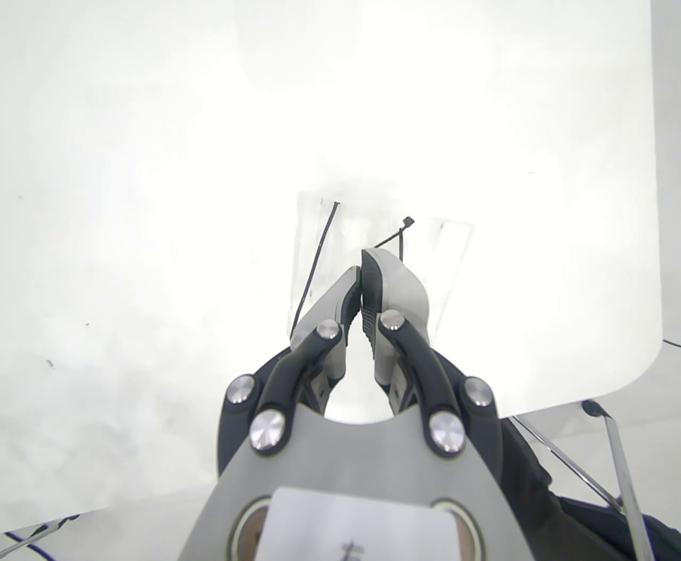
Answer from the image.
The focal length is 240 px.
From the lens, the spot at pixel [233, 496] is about 4.7cm away.
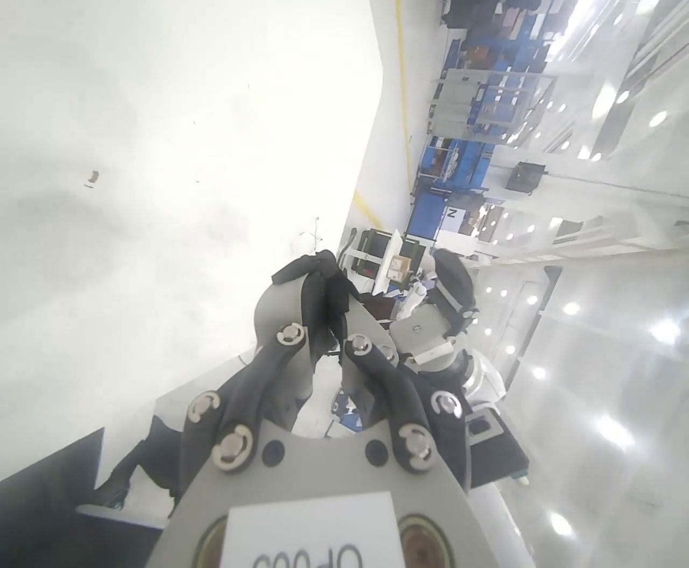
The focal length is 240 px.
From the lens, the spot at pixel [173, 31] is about 17.0cm away.
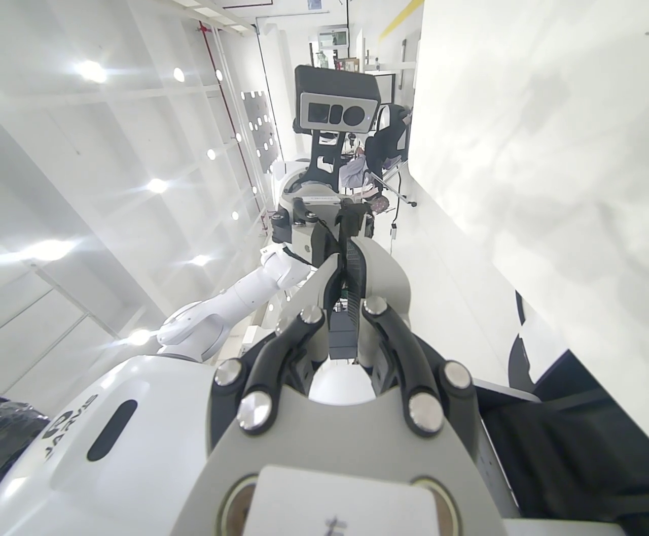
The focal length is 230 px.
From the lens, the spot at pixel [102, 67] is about 376.2cm away.
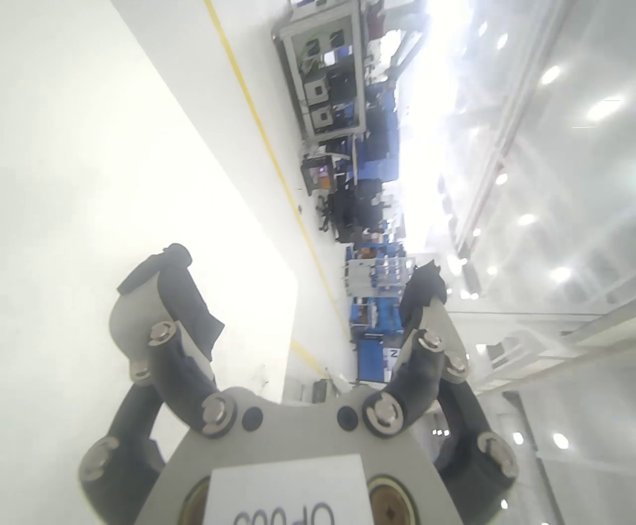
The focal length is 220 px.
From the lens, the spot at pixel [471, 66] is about 412.4cm away.
